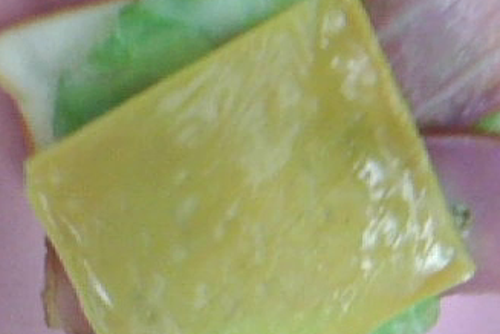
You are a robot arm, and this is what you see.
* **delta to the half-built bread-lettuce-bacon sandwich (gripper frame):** right: 0.1 inches, up: 0.0 inches, forward: 2.1 inches
